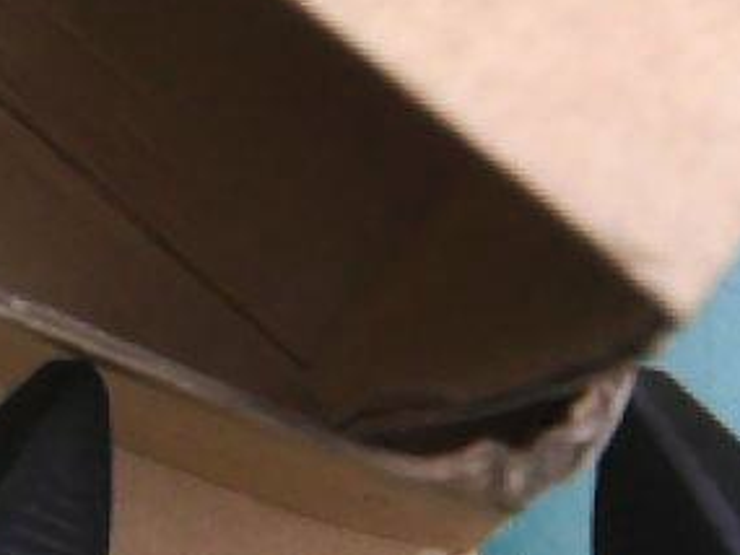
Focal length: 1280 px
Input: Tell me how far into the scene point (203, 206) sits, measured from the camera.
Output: 27.2 centimetres.
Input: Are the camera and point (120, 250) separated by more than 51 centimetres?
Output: No.
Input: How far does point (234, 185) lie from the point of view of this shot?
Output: 27.3 centimetres.
